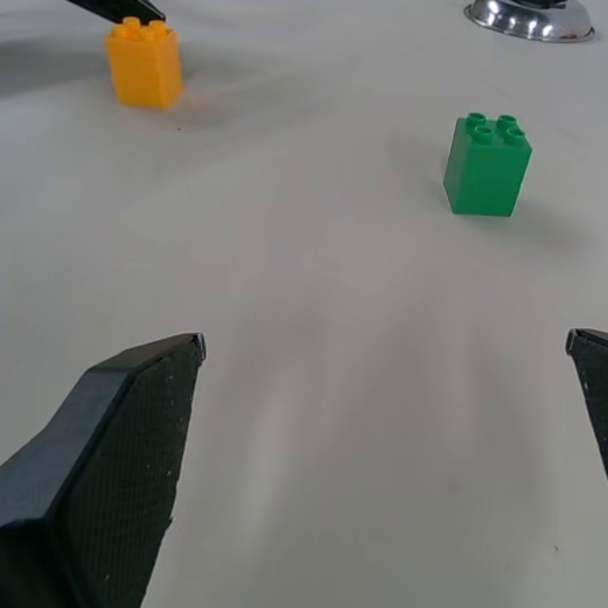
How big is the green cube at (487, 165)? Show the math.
True size ~ 4.9 cm
Edge pixels: (477, 215), (497, 119)
Size in the image = sqrt((497 - 477)**2 + (215 - 119)**2) = 98 px
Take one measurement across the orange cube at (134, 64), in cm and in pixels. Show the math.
True size ~ 4.1 cm
Edge pixels: (110, 68), (179, 58)
Size in the image = sqrt((179 - 110)**2 + (68 - 58)**2) = 70 px
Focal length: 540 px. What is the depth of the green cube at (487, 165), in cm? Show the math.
Depth = focal length * true size / size in the image = 540 * 4.9 / 98 = 27.0 cm
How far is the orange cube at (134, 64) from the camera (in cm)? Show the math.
Depth = focal length * true size / size in the image = 540 * 4.1 / 70 = 31.6 cm
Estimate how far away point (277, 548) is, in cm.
14.3
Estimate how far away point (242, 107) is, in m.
0.346
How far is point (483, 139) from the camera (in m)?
0.253
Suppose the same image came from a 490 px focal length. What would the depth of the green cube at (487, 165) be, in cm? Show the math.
Depth = focal length * true size / size in the image = 490 * 4.9 / 98 = 24.5 cm
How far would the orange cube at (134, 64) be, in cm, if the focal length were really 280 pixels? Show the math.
Depth = focal length * true size / size in the image = 280 * 4.1 / 70 = 16.4 cm
